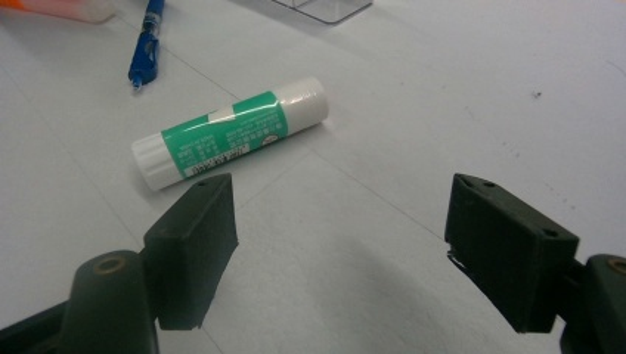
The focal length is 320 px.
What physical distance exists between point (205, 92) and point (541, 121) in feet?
0.67

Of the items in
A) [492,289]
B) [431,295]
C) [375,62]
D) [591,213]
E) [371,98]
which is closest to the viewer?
[492,289]

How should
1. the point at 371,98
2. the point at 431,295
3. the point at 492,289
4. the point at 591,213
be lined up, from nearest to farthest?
the point at 492,289
the point at 431,295
the point at 591,213
the point at 371,98

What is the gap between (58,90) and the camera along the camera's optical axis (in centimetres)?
21.1

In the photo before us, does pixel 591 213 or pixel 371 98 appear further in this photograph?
pixel 371 98

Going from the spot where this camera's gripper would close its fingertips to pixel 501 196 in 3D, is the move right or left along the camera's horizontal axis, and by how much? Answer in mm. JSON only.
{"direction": "right", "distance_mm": 39}

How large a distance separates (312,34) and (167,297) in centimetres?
22.7

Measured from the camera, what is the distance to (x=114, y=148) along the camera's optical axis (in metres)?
0.18

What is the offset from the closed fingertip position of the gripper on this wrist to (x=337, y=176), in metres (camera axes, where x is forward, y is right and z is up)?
(0.050, 0.004, 0.007)

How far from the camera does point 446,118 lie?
0.612 feet

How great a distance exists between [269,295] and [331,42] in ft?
0.62

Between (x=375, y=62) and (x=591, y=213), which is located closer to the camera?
(x=591, y=213)

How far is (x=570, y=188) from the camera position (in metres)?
0.16

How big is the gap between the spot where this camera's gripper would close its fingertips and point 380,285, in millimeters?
44

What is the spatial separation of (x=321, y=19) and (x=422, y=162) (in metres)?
0.16

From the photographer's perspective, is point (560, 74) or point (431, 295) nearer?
point (431, 295)

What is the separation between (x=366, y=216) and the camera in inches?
5.81

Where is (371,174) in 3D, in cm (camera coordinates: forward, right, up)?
(16.2, 3.0, 0.1)

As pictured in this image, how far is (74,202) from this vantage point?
155 millimetres

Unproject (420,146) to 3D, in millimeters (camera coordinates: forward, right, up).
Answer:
(173, 58, 16)

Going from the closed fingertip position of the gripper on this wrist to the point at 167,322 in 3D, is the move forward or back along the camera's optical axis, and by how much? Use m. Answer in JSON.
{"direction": "back", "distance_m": 0.044}

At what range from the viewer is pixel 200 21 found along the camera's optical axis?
26.4 cm

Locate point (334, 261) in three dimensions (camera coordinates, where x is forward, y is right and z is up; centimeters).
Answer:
(13.4, 0.9, -3.6)

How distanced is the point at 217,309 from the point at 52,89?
19.5 cm

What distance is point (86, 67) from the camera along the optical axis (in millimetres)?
227

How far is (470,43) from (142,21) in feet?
0.86

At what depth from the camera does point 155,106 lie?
19.8 cm
